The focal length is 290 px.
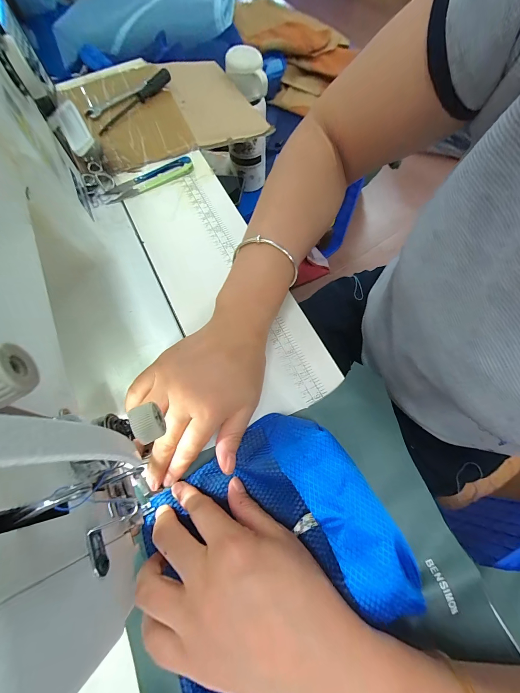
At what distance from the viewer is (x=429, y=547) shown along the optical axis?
22.5 centimetres

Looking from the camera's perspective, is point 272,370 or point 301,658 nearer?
point 301,658

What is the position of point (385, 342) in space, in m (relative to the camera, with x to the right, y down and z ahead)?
(0.150, -0.004, 0.343)

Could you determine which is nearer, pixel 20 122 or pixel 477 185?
pixel 477 185

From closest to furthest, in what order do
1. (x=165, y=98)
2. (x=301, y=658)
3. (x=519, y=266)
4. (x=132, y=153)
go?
(x=301, y=658)
(x=519, y=266)
(x=132, y=153)
(x=165, y=98)

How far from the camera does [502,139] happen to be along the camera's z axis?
0.548 feet

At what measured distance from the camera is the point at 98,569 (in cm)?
10.4

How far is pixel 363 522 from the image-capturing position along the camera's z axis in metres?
0.196

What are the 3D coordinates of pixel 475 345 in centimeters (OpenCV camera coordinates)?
(15.4, -0.1, 20.4)

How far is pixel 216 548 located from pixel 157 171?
418 millimetres

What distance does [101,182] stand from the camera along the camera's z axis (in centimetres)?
36.7

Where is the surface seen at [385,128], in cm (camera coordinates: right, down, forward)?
(10.8, -18.8, 24.7)

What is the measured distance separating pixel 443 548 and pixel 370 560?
0.083m

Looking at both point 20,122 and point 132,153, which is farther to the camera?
point 132,153

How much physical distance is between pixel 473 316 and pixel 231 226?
26.3 cm

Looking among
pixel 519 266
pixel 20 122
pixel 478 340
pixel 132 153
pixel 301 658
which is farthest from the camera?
pixel 132 153

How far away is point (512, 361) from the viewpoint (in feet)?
0.615

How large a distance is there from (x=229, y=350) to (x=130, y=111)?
409 millimetres

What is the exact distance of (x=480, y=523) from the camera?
1.856 ft

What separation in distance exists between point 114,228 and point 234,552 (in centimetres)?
36.3

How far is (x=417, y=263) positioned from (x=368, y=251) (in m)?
1.051

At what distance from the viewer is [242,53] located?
18.21 inches

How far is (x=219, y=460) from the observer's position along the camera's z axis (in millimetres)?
225
